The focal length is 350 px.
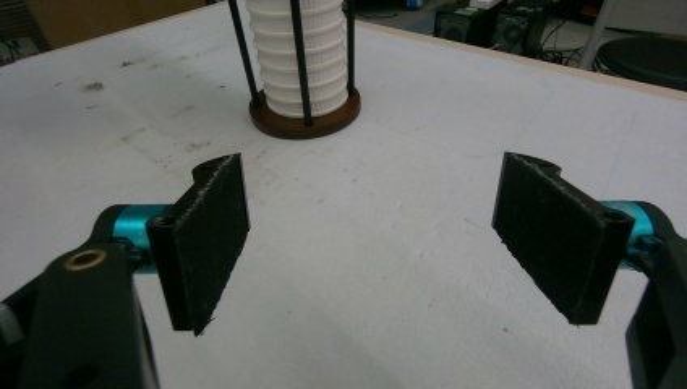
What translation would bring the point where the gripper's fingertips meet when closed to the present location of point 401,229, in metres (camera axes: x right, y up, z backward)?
(0.028, -0.016, -0.114)

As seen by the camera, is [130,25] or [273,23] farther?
[130,25]

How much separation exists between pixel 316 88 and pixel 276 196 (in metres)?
0.10

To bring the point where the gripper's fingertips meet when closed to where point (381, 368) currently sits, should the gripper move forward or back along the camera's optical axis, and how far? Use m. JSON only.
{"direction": "forward", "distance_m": 0.051}

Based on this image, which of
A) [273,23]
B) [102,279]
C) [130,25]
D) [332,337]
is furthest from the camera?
[130,25]

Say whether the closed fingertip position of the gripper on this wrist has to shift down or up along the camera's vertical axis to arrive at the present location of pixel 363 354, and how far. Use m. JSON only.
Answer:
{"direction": "down", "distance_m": 0.071}

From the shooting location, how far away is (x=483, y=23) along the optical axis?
1.49 m

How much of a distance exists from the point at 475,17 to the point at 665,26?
0.73m

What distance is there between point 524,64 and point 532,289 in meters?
0.31

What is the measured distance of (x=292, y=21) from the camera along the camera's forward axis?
0.808 feet

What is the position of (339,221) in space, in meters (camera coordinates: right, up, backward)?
(-0.003, -0.018, -0.234)

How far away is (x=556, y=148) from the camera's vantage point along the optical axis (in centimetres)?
28.2

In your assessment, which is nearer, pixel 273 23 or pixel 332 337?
pixel 332 337

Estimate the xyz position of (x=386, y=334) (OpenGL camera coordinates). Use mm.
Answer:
(22, -70, -176)

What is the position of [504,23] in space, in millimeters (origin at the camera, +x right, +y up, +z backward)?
(697, 737, -1512)

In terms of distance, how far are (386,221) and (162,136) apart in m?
0.23

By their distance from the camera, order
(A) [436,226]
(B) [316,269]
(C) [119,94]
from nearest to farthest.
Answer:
(B) [316,269], (A) [436,226], (C) [119,94]

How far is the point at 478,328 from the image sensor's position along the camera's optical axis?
0.18 metres

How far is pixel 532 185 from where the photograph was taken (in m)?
0.09

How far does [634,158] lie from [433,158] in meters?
0.15

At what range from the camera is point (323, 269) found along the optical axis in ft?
0.68

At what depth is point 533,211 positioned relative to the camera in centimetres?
9.0

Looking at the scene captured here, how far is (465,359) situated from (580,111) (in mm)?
272

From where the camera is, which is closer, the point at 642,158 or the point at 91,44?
the point at 642,158

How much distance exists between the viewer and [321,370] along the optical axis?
0.540 ft

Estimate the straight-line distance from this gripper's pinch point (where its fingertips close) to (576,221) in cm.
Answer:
5.5

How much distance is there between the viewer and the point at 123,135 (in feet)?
1.07
